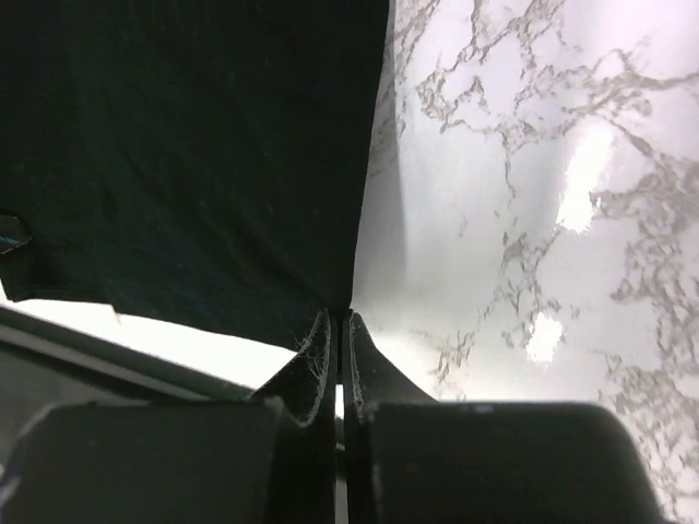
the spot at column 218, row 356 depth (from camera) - 0.213 m
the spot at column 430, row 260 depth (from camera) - 0.156 m
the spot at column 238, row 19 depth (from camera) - 0.146 m
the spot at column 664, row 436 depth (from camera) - 0.145 m
